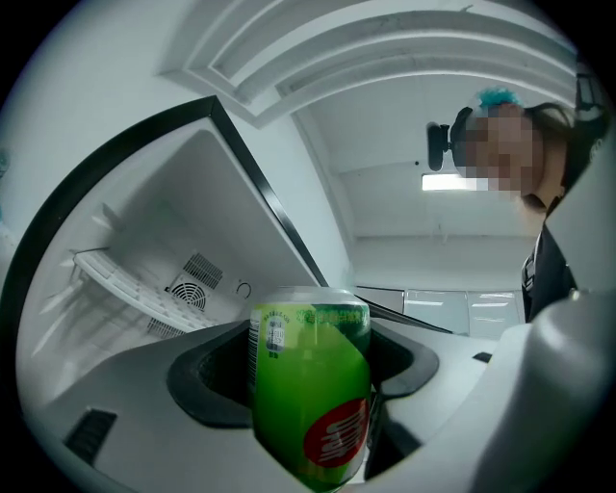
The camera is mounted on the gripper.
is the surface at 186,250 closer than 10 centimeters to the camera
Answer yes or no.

No.

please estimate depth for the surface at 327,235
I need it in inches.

I'd say 63.9 inches.

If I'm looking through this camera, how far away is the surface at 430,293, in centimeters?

The depth is 196.3 centimeters.

